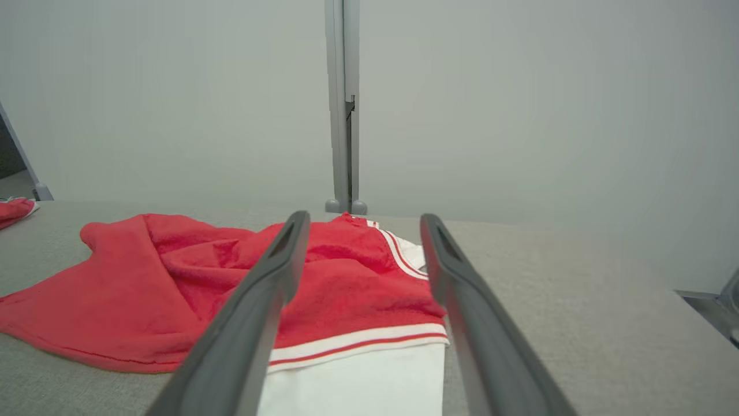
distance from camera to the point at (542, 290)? 29.2 cm.
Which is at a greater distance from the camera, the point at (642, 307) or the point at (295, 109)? The point at (295, 109).
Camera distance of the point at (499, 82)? 57.1 cm.
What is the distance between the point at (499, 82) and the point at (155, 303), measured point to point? 65.1 cm.
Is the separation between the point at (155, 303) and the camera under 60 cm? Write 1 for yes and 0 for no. 1
